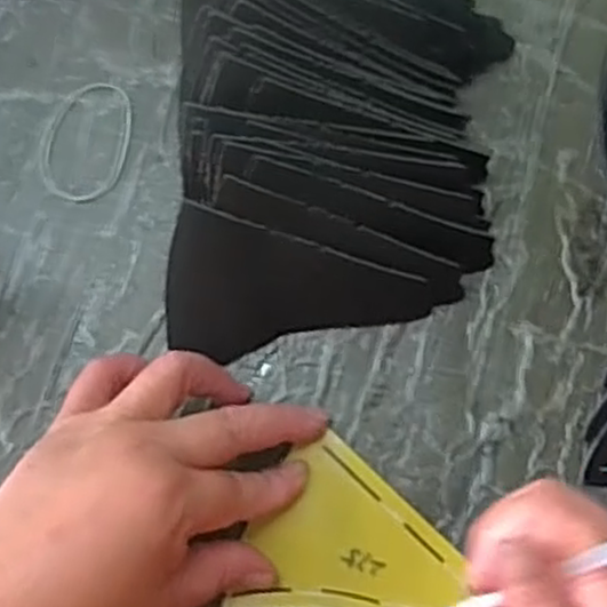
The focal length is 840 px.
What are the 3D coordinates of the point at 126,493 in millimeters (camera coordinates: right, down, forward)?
(-65, 69, 323)

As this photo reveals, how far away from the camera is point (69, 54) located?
0.45 m

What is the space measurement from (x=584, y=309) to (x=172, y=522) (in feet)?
0.71

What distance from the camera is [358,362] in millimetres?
402

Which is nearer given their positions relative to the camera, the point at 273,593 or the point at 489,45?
the point at 273,593

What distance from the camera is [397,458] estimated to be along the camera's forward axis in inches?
15.45

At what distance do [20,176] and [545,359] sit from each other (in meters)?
0.28

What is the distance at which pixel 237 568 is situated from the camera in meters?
0.36

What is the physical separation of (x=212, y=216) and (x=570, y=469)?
198 mm

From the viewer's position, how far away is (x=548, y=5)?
0.45 metres

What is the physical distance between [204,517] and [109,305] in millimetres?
125

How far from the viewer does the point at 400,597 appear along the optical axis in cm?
37.2

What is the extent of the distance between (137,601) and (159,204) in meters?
0.19

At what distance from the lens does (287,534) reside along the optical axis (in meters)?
0.38

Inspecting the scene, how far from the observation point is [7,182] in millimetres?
429

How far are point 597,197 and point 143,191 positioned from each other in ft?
0.76

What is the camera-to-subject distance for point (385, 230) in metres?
0.39

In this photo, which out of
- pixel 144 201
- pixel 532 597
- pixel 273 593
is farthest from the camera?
pixel 144 201

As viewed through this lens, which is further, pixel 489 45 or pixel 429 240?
pixel 489 45

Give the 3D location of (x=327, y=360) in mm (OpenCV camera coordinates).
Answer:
(11, 26, 401)

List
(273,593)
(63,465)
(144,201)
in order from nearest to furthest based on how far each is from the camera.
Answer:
(63,465) → (273,593) → (144,201)

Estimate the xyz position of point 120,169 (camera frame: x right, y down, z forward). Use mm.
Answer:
(-95, -70, 434)

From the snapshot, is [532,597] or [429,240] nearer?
[532,597]
